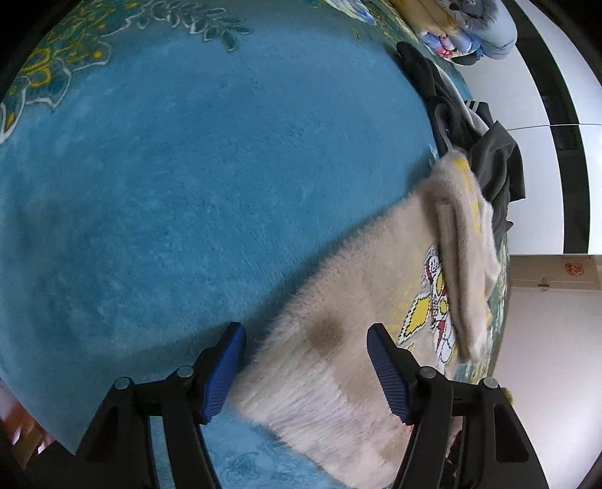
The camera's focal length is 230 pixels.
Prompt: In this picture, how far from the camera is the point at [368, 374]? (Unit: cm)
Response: I'd say 14.6 cm.

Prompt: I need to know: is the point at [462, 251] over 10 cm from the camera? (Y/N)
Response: Y

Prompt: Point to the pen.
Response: I don't see the pen anywhere in the frame.

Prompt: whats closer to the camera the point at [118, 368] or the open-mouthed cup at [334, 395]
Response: I'd need a view that shows the open-mouthed cup, and this one doesn't.

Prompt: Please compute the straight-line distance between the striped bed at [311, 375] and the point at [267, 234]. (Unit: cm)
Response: This photo doesn't show any striped bed.

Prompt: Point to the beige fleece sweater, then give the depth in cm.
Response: [350, 301], 14.1 cm

